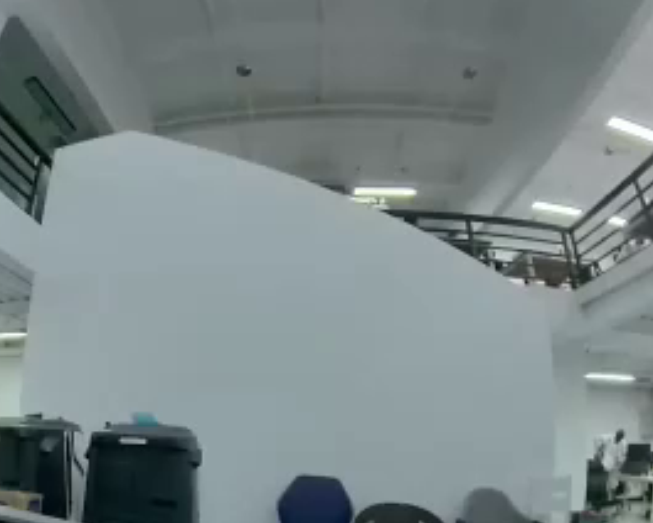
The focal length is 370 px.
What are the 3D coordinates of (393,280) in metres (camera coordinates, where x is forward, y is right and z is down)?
(2.800, 0.461, 0.120)

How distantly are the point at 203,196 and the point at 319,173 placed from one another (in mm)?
5312

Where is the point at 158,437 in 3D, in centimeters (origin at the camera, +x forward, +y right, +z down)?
(145.9, -73.5, 79.5)

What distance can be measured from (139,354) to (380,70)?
538.8 cm

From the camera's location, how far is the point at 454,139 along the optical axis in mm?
6922

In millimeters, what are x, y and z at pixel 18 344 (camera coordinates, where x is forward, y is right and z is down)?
(3868, -4146, 891)

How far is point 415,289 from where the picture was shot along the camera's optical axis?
2793 mm

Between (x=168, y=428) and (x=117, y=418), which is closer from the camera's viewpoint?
(x=168, y=428)

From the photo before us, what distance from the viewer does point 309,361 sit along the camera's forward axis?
8.112 ft

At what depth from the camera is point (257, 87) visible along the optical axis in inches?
241.90

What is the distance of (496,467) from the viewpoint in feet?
7.702

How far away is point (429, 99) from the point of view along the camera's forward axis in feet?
21.038

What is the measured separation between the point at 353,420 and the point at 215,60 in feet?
17.633

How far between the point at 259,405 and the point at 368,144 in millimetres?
5982

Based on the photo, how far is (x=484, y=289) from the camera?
287.8cm

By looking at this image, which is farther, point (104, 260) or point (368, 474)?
point (104, 260)

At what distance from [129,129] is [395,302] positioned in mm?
4643

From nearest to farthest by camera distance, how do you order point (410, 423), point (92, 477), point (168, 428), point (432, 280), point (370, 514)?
point (92, 477) → point (168, 428) → point (370, 514) → point (410, 423) → point (432, 280)

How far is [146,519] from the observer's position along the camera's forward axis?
4.228 feet

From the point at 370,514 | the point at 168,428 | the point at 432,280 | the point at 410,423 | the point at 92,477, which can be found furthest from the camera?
the point at 432,280

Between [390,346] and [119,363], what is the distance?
1.903 m

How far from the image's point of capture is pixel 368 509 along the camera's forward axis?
2.038 meters
